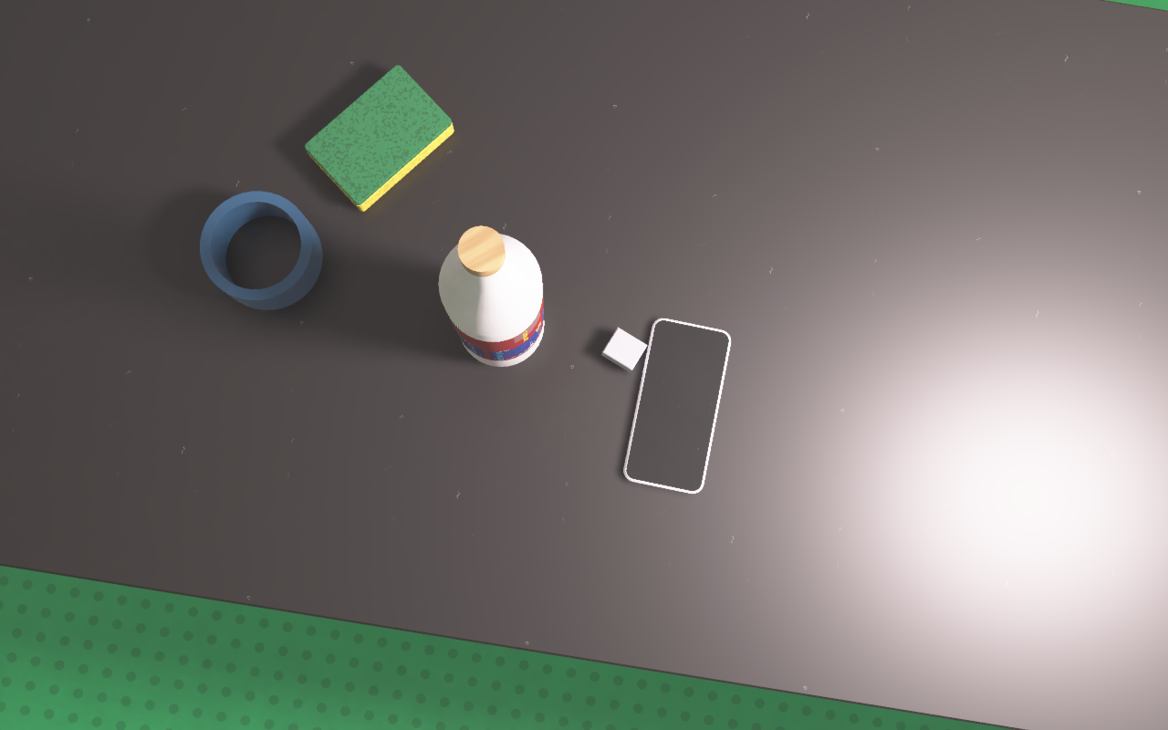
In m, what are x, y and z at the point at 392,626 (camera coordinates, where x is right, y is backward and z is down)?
(-0.163, -1.046, 0.224)

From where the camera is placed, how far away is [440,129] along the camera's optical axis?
3.522 feet

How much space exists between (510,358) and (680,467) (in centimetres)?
17.6

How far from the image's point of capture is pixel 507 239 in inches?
35.05

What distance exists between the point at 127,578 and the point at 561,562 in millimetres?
372

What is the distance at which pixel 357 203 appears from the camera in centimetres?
106.4

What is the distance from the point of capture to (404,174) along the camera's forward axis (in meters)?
1.092

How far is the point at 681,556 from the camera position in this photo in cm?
106.0

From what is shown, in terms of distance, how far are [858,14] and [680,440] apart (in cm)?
42.8

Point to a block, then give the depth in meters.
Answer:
(624, 349), 1.060 meters

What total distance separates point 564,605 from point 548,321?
0.248 metres

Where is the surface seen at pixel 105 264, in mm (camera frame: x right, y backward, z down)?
(-423, -1080, -89)

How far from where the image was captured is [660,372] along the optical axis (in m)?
1.071

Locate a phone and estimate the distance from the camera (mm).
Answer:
(677, 406), 1068 mm

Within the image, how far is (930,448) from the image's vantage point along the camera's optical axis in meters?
1.077

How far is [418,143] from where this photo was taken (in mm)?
1071
